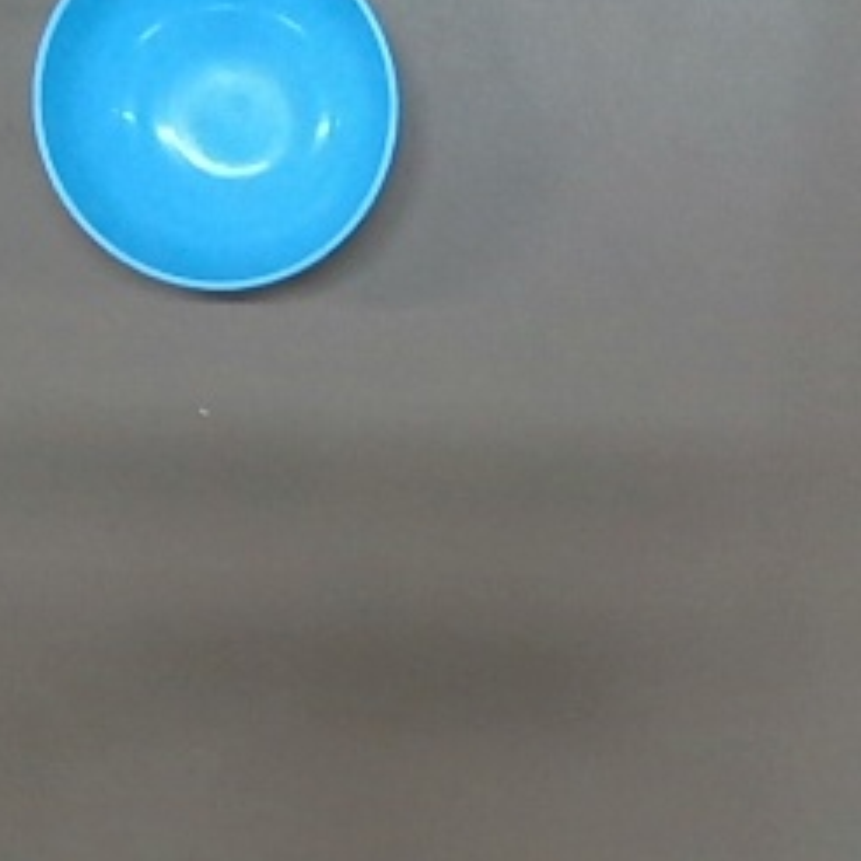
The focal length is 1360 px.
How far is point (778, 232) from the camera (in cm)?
56.2
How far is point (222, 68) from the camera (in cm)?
53.5
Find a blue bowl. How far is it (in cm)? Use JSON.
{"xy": [215, 82], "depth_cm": 53.6}
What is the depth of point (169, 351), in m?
0.572
